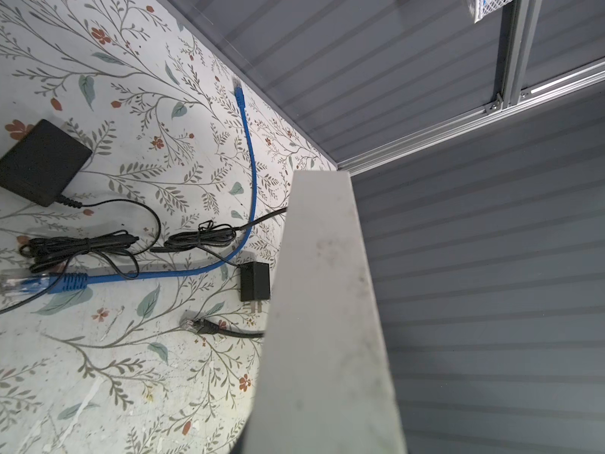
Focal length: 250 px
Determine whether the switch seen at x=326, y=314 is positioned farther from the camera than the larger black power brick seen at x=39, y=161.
No
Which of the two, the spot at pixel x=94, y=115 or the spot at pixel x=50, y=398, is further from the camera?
The spot at pixel x=94, y=115
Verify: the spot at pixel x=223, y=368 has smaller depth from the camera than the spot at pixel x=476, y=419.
Yes
